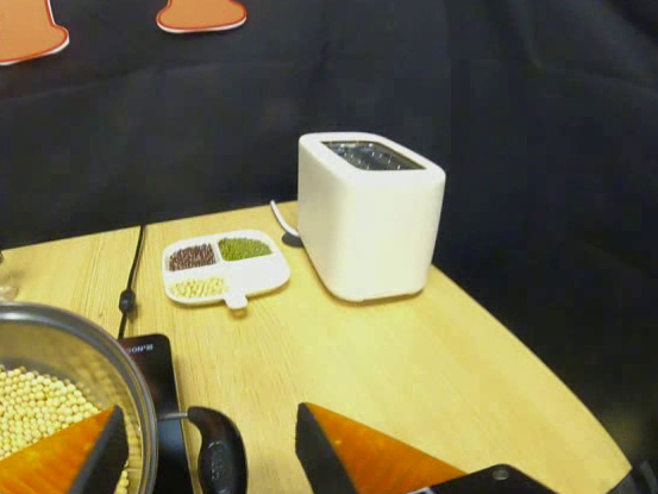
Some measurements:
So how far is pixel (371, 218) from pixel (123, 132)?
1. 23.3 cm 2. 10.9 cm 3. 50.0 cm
3. 50.0 cm

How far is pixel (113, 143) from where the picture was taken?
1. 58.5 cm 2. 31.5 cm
1. 58.5 cm

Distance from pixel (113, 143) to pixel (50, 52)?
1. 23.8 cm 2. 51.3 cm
1. 23.8 cm

